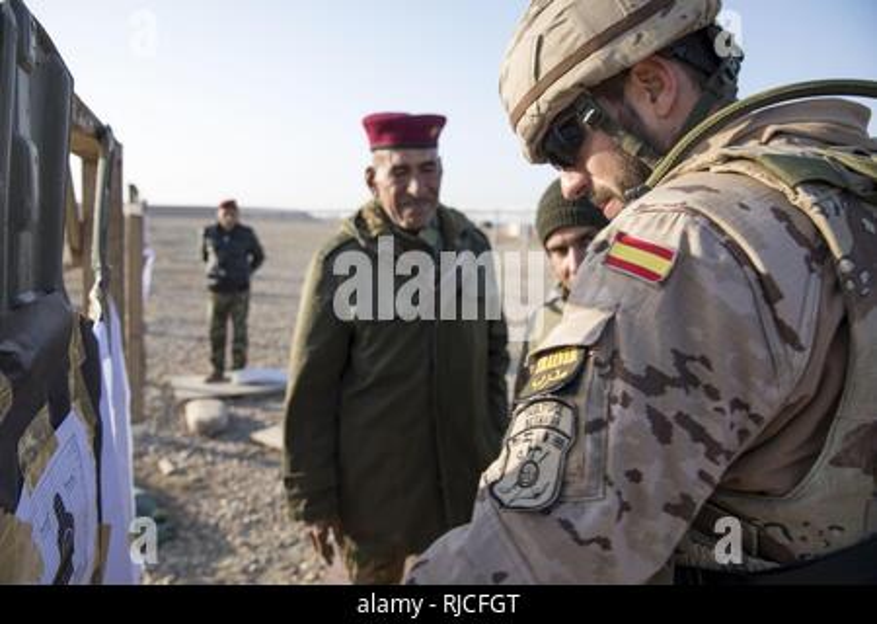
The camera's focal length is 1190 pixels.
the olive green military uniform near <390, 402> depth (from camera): 309 cm
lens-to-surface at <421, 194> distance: 317 cm
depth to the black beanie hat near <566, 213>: 309 cm
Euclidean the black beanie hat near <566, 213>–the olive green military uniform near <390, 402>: 67 cm
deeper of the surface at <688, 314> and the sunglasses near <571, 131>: the sunglasses near <571, 131>
